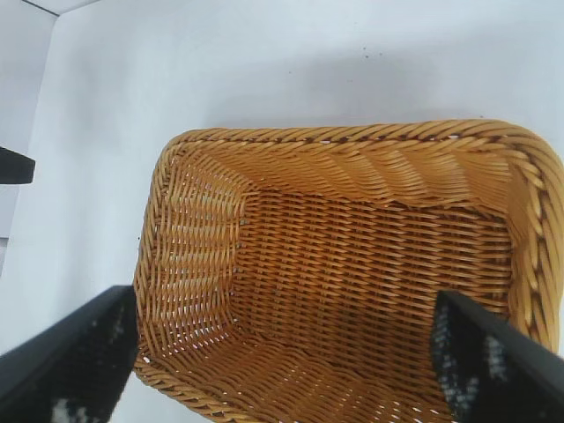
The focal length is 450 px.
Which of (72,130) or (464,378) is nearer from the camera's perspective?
(464,378)

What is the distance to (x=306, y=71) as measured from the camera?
0.38 m

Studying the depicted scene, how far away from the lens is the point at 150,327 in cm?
32.1

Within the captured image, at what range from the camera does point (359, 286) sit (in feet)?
1.03

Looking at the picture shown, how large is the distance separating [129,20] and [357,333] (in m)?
0.46

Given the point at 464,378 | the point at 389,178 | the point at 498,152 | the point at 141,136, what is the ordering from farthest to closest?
the point at 141,136 > the point at 389,178 > the point at 498,152 > the point at 464,378

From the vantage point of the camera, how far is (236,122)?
42.2 cm

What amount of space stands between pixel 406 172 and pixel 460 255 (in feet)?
0.21

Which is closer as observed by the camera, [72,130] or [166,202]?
[166,202]

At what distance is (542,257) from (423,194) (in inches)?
4.05

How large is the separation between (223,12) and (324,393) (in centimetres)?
35.8

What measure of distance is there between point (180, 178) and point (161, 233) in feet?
0.14

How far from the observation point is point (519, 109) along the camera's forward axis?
27.7 cm

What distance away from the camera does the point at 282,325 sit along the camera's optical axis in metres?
0.35

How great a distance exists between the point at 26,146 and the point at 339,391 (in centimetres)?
61.0

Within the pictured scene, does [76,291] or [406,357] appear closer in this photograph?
[406,357]

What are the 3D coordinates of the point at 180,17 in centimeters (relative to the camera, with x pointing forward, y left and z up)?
(49.5, 11.0, 20.1)

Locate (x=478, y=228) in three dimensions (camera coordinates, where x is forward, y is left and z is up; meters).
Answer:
(0.273, -0.117, -0.015)

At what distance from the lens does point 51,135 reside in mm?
646

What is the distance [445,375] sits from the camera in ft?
0.37

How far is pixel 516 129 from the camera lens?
195 millimetres

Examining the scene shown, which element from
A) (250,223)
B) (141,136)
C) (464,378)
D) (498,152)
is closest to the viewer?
(464,378)

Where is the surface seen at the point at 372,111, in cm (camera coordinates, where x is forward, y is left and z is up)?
(33.7, -6.6, 6.8)
